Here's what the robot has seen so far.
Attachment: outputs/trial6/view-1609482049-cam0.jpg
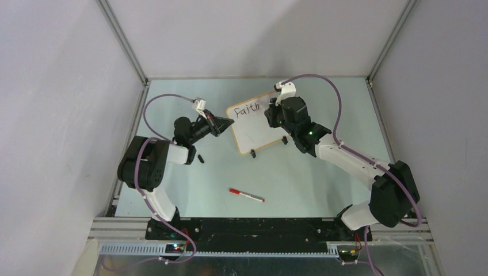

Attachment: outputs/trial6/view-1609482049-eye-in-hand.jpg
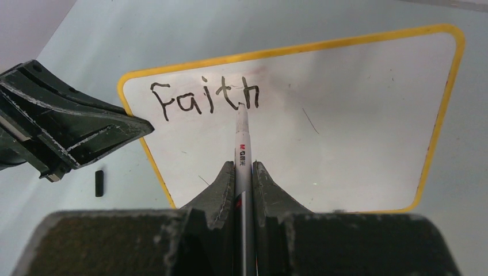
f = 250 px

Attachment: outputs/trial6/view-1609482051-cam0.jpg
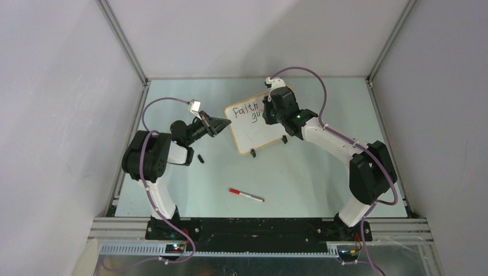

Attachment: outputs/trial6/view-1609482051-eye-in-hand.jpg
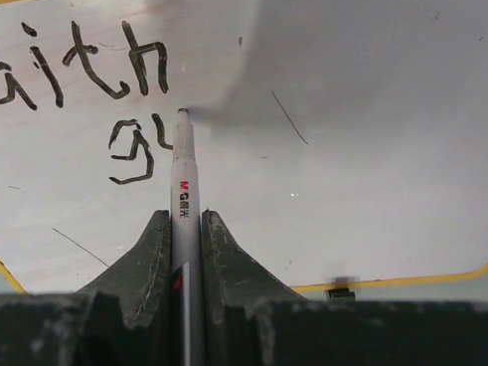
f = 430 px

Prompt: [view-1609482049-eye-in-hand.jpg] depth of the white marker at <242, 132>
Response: 0.152 m.

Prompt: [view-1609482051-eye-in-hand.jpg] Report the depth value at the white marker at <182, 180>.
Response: 0.140 m.

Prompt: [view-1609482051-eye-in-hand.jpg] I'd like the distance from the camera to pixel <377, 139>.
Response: 0.191 m.

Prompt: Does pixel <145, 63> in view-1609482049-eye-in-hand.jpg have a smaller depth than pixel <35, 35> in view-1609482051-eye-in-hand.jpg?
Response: No.

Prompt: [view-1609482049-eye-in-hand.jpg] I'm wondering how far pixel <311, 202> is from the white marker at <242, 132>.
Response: 0.181 m.

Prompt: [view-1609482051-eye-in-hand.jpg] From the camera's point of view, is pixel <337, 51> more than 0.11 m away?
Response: Yes.

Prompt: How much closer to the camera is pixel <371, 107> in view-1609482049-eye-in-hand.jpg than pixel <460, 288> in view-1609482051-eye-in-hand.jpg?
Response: 0.068 m.

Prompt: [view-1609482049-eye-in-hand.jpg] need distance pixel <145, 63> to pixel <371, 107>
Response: 0.403 m.

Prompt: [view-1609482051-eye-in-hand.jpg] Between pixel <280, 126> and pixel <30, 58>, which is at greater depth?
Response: Pixel <280, 126>.

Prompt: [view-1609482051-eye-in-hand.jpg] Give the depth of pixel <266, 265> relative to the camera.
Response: 0.257 m.

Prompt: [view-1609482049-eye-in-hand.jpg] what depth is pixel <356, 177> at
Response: 0.268 m.

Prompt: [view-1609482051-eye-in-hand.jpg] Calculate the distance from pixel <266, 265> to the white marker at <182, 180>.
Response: 0.131 m.

